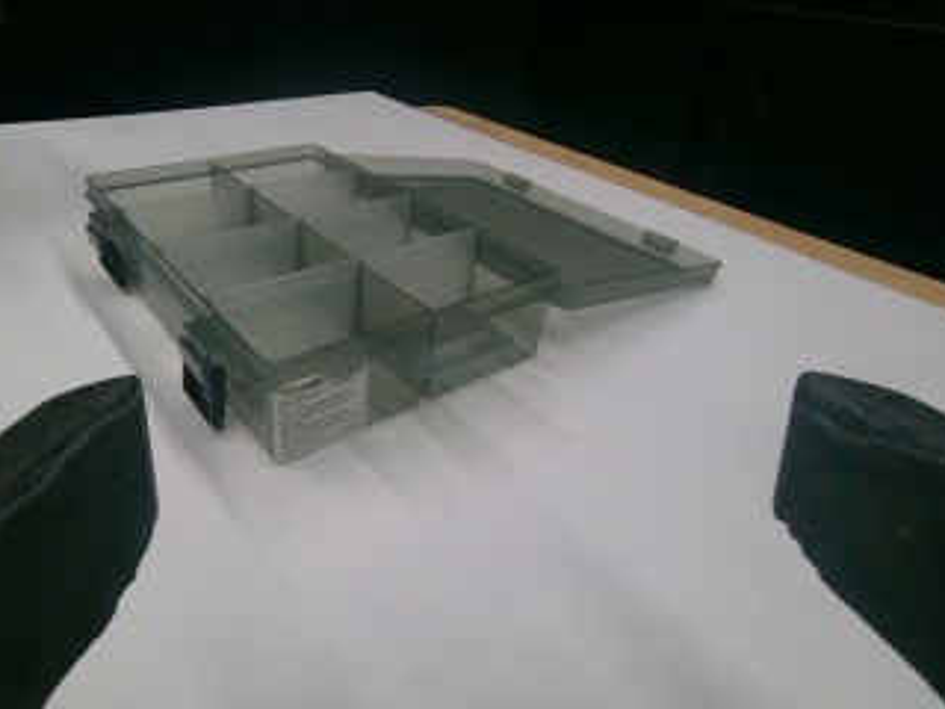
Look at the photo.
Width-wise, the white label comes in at three centimetres.
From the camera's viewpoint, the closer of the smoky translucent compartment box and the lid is the smoky translucent compartment box.
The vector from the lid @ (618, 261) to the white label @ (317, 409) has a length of twenty-two centimetres.
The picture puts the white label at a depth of twenty-one centimetres.
